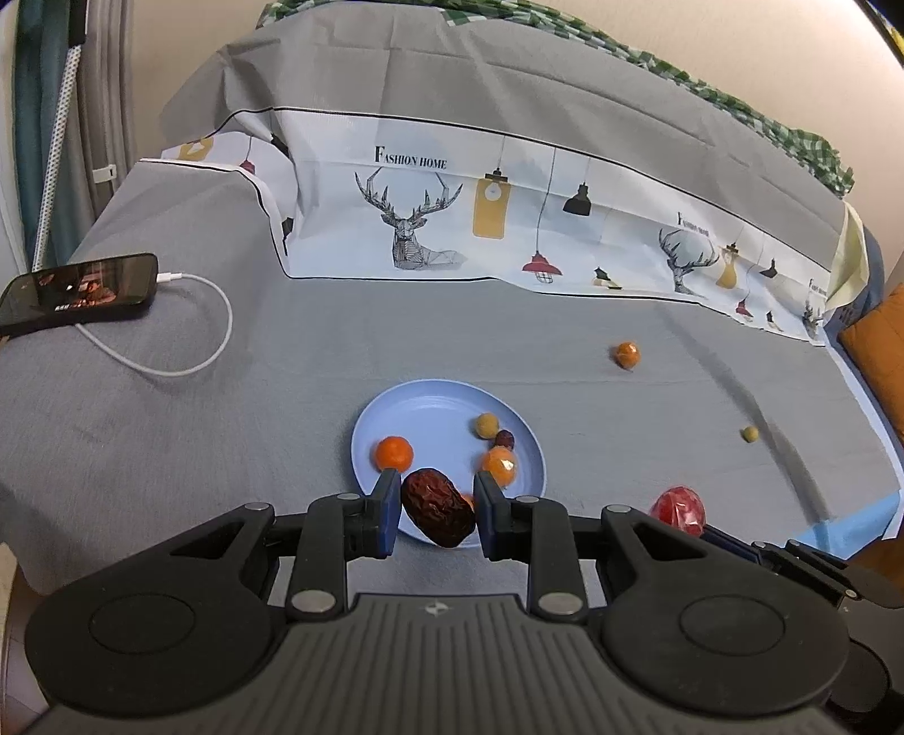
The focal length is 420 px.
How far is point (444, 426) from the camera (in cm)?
45.2
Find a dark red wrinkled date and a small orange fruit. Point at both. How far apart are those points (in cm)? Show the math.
Dark red wrinkled date: at (434, 506), depth: about 12.7 cm
Small orange fruit: at (394, 453), depth: about 39.1 cm
Gap across the image: about 5.2 cm
Depth gap = 39.1 - 12.7 = 26.4 cm
Distance = sqrt(gap across the image^2 + depth gap^2) = sqrt(5.2^2 + 26.4^2) = 26.9 cm
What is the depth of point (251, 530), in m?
0.082
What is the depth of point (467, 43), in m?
0.541
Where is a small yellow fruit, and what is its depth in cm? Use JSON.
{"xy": [487, 424], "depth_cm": 44.9}
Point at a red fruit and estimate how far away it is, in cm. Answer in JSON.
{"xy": [679, 506], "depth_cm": 17.8}
